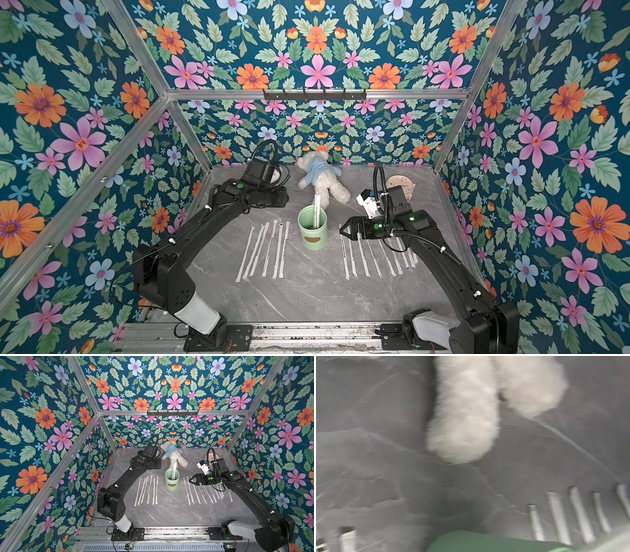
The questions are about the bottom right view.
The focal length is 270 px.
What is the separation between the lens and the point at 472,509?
318mm

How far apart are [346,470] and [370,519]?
0.06 m

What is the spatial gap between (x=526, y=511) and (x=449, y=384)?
6.85 inches

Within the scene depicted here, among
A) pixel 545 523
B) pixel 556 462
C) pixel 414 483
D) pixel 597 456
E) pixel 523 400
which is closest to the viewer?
pixel 414 483

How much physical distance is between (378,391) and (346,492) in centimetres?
11.3

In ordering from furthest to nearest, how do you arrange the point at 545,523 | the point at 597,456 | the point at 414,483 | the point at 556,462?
the point at 597,456
the point at 556,462
the point at 545,523
the point at 414,483

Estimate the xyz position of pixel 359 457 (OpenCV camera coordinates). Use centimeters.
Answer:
(-12.2, 0.3, 27.1)

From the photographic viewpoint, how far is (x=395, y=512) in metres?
0.28

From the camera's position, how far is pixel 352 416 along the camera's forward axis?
27.5cm

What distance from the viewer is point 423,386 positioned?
0.32 m

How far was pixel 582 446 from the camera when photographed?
0.40 metres

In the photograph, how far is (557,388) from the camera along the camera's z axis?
1.099 ft

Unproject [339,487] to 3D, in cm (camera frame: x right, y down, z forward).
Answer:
(-13.9, 3.2, 25.6)

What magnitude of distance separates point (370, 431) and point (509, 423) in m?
0.17

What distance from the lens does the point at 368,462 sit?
0.27 meters

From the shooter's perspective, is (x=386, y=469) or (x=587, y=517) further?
(x=587, y=517)

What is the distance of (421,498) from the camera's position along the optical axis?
293 mm

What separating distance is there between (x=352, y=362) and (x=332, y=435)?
83 millimetres

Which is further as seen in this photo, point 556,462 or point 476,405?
point 556,462

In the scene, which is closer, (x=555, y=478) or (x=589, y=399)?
(x=555, y=478)

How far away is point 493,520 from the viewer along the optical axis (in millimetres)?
327

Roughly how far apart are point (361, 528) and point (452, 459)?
0.386 feet

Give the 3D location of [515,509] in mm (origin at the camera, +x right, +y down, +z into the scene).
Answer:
(46, 64, 342)
